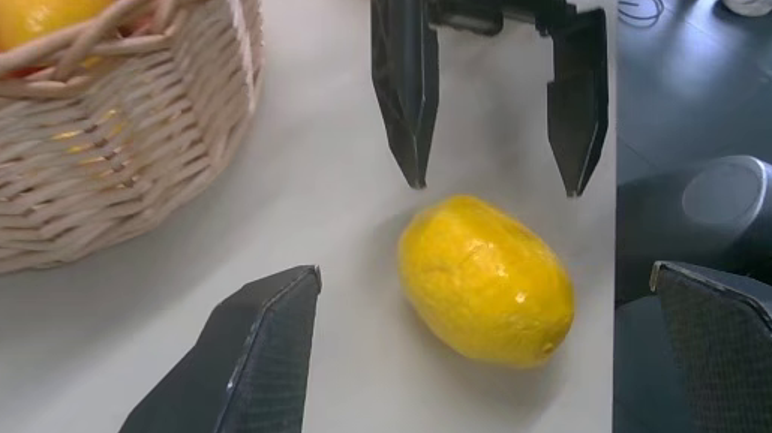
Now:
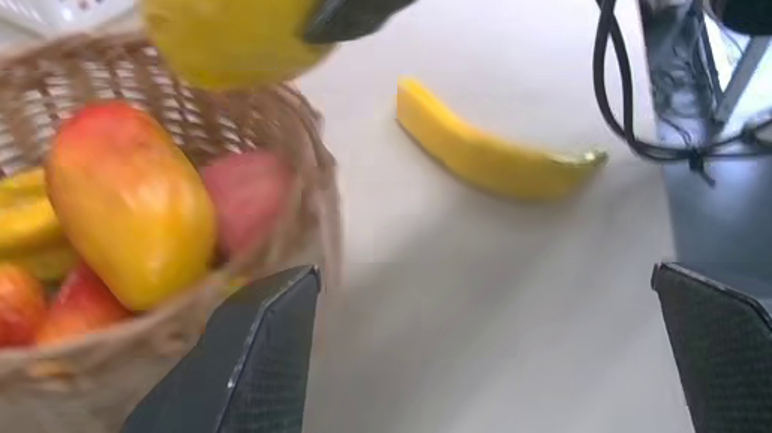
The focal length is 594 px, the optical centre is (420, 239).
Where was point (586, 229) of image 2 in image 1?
[530, 44]
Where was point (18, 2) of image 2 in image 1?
out of view
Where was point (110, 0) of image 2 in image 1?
out of view
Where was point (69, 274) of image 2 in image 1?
out of view
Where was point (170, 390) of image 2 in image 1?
on the gripper
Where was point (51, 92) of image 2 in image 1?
out of view
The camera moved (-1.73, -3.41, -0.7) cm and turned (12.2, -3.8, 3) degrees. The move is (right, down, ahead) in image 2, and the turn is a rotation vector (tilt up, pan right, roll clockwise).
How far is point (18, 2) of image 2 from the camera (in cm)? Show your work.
In image 1: out of view, so can't triangulate
Depth by eye ≈ 46.9 cm
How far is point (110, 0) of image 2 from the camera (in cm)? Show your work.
In image 1: out of view, so can't triangulate
Depth by eye ≈ 48.0 cm
